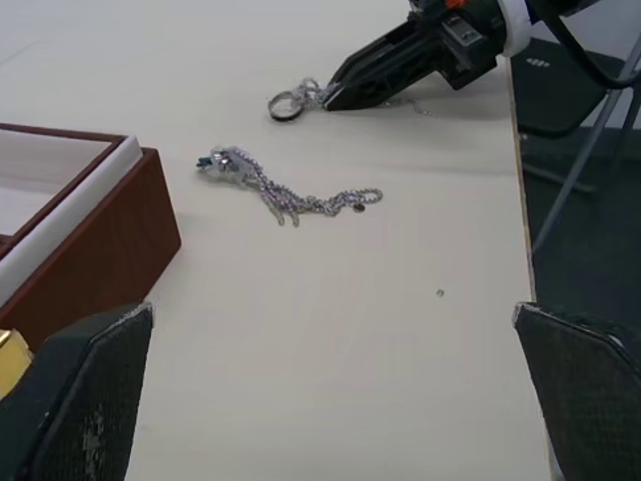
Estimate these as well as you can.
Q: The spot at pixel column 37, row 158 or the spot at pixel column 367, row 139, which one's closer?
[A] the spot at pixel column 367, row 139 [B] the spot at pixel column 37, row 158
A: B
Q: How far does the spot at pixel column 257, row 406 lie from the point of view of this shot?
[A] 580 millimetres [B] 315 millimetres [C] 171 millimetres [D] 93 millimetres
A: C
Q: distance from camera to the spot at pixel column 90, row 301?
[A] 181 millimetres [B] 345 millimetres
A: A
Q: Estimate depth: the spot at pixel column 384, row 414.
[A] 168 millimetres [B] 53 millimetres [C] 95 millimetres
A: A
Q: What is the true 3D distance from the spot at pixel column 384, row 414 to the spot at pixel column 367, row 139?
[A] 175 millimetres [B] 274 millimetres
A: A
